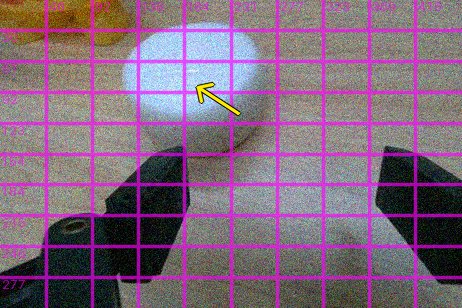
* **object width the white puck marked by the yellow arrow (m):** 0.058
